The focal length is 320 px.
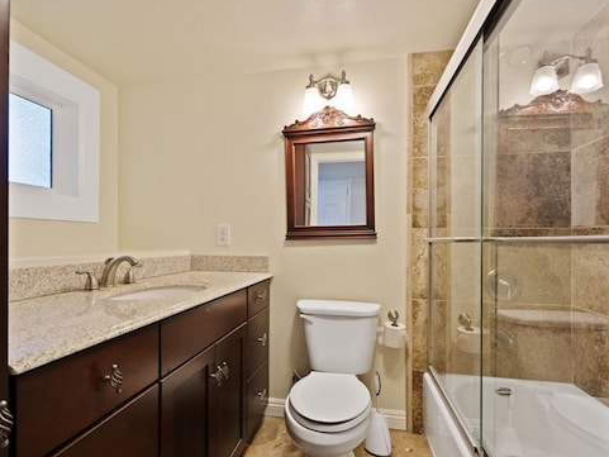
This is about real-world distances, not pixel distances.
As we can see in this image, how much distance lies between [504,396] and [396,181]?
1137mm

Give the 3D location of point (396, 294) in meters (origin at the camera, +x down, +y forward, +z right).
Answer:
(0.38, 1.81, 0.52)

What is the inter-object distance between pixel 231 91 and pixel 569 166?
179 centimetres

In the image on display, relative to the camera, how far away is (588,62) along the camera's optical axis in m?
1.32

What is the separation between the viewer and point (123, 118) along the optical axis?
2.10 m

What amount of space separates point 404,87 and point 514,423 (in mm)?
1710

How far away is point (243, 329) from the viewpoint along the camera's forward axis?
4.84 feet

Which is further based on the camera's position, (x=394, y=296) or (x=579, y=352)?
(x=394, y=296)

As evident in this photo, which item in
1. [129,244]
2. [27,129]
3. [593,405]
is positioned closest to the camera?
[593,405]

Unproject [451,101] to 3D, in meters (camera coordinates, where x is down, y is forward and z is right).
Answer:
(-0.62, 1.62, 0.72)

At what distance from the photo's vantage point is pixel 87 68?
6.17 ft

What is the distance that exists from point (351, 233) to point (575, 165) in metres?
1.02

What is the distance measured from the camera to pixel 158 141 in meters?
2.07

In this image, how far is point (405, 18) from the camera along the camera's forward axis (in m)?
1.53

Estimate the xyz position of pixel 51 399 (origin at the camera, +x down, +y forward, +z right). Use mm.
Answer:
(315, 560, -466)

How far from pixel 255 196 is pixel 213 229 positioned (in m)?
0.34

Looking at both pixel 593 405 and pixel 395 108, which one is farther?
pixel 395 108

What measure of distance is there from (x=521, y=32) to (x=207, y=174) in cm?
167

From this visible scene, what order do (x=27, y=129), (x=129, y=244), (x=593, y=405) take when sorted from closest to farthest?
(x=593, y=405)
(x=27, y=129)
(x=129, y=244)

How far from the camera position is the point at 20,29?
1487 millimetres

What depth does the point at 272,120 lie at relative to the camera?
6.43 ft

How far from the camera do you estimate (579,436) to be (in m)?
1.25

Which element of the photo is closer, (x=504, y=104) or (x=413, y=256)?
(x=504, y=104)
